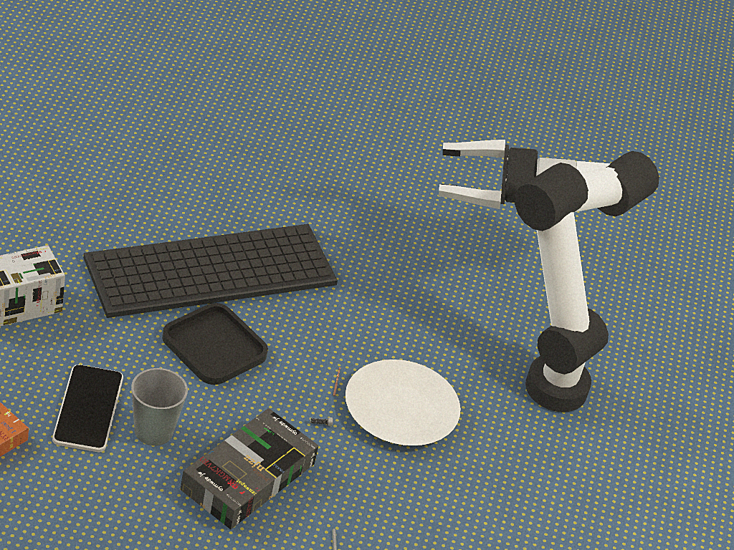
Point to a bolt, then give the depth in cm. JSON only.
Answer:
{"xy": [322, 421], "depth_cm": 259.9}

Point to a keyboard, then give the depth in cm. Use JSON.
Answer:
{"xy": [208, 270], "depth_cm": 277.2}

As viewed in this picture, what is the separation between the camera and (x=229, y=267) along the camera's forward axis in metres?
2.78

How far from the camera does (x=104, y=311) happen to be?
2.69 metres

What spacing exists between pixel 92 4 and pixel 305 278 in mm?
756

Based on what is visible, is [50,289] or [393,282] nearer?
[50,289]

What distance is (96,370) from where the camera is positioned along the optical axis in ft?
8.52

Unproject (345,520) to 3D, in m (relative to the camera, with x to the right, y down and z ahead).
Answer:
(-0.028, 0.328, 2.485)

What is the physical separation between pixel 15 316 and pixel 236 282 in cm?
33.2

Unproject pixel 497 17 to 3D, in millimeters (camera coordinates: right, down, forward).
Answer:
(240, -473, 3425)

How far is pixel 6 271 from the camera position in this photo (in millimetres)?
2617

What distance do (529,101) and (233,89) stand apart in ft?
1.71

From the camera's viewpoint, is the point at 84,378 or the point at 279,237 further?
the point at 279,237

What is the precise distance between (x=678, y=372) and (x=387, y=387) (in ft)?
1.51

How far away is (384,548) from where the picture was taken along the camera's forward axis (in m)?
2.46

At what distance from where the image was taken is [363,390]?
104.49 inches

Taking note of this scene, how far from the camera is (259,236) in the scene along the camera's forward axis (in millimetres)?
2846

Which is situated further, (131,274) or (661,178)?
(661,178)

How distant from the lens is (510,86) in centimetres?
327.3
